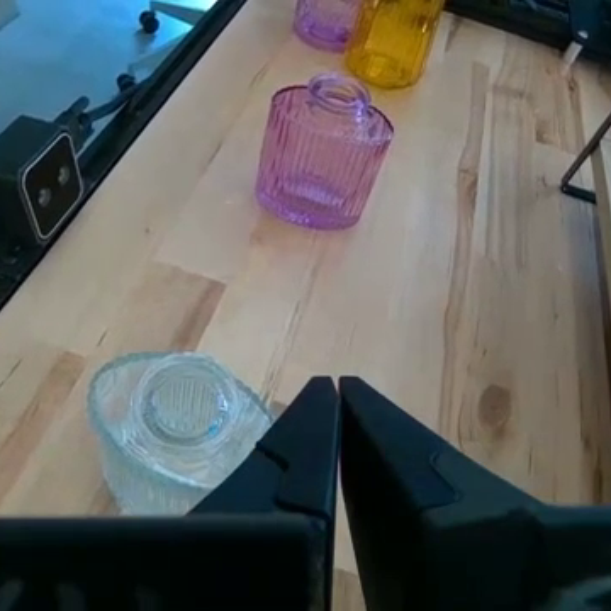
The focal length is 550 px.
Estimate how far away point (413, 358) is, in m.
0.297
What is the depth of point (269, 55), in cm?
45.5
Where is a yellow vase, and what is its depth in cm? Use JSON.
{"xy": [387, 51], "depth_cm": 44.0}
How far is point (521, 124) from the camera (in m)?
0.459
